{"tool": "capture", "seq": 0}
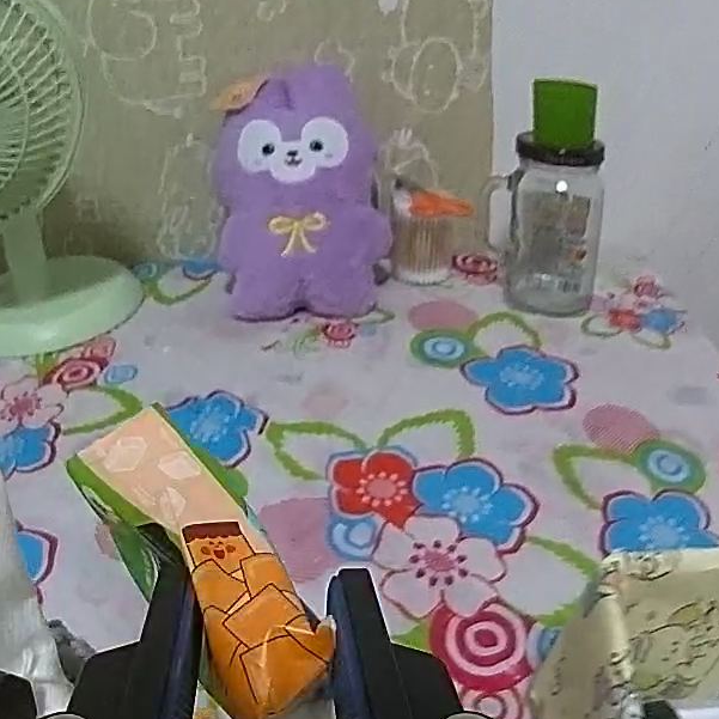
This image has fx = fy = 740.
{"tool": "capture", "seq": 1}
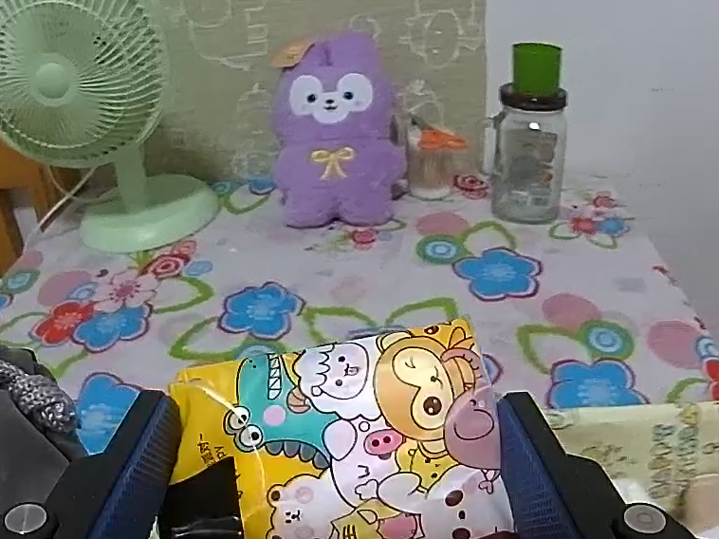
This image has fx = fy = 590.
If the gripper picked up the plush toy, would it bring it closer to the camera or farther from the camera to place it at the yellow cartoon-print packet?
closer
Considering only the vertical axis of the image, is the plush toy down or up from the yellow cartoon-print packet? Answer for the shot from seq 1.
up
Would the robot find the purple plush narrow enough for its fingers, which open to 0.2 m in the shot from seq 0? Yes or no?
yes
